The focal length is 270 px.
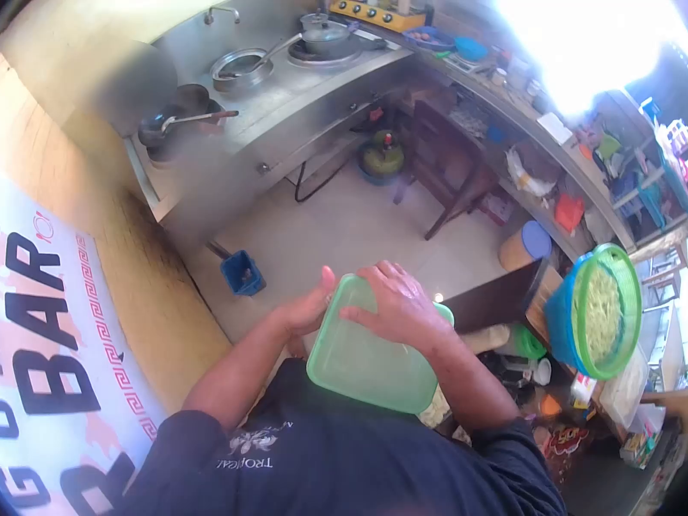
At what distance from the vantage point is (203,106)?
0.83 metres

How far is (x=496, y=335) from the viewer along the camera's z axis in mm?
608

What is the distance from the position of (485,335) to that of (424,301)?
0.44m

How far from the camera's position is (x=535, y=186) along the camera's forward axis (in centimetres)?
107.0

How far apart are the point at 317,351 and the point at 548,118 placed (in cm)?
138.1

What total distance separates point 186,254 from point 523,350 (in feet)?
4.32

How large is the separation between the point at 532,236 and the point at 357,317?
4.510ft

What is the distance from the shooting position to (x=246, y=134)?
88.0cm

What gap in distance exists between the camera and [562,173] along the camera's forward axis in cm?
106.0

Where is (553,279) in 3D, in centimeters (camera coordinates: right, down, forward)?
(45.1, 4.7, 44.1)

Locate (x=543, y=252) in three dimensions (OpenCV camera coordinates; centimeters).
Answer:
(115.7, -2.8, 122.2)

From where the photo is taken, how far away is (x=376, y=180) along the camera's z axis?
1589mm

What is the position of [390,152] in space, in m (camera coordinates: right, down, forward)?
(0.273, -0.611, 1.446)

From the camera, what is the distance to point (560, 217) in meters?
1.13

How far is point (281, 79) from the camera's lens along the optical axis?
1.02 m

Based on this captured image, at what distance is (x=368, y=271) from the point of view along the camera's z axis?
1.212 ft

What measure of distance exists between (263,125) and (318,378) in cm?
90.2

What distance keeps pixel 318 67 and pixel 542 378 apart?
4.874ft
